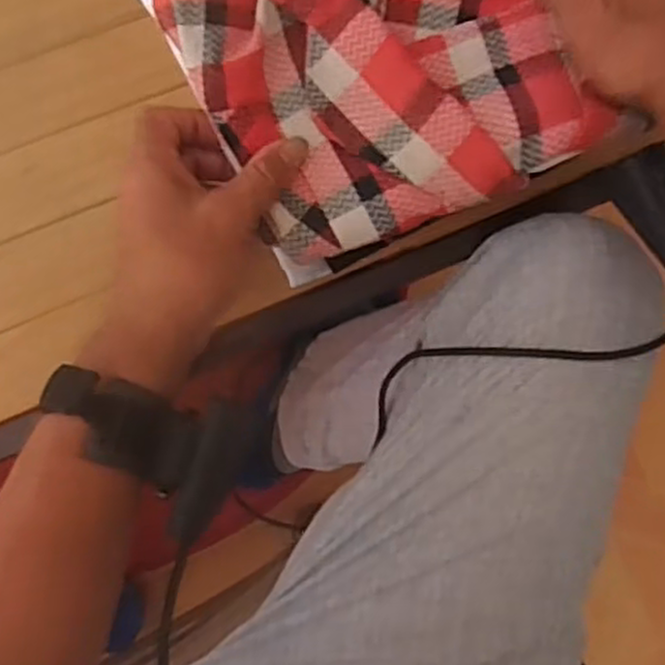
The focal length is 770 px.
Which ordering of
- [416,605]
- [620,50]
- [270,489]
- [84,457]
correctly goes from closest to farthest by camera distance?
[84,457] < [620,50] < [416,605] < [270,489]

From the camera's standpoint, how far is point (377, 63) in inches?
15.74

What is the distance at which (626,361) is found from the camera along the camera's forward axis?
0.445m

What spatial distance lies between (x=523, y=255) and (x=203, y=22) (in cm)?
22.2

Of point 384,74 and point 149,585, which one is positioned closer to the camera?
point 384,74

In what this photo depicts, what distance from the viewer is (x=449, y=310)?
19.03 inches

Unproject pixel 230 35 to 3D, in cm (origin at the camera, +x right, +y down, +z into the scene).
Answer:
(-5.1, -15.0, 39.0)

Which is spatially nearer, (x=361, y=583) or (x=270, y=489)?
(x=361, y=583)

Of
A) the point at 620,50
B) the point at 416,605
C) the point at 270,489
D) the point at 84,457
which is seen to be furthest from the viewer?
the point at 270,489

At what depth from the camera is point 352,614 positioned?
45.0 cm

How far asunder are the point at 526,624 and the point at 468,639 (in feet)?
0.113

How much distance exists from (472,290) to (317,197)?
0.126m

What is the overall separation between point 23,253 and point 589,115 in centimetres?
33.9

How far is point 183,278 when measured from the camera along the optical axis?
34.6 centimetres

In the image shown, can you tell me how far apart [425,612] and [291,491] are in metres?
0.364

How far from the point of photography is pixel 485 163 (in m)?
0.402

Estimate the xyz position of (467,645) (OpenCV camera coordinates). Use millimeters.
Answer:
(75, 174, 429)

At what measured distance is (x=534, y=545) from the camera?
436 mm

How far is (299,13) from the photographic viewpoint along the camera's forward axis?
0.405 m

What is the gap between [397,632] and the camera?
0.437 meters

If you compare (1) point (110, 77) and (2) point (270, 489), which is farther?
(2) point (270, 489)

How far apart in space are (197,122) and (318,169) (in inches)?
2.81

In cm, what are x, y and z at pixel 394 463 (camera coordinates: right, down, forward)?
(3.8, 8.0, 47.2)
